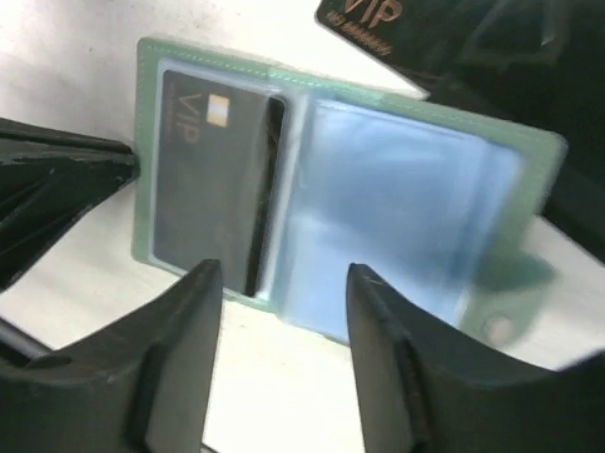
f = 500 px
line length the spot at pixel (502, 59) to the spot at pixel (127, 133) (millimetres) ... 155
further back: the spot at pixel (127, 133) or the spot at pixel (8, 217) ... spot at pixel (127, 133)
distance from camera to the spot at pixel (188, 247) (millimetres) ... 215
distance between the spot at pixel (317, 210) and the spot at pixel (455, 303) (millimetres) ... 60
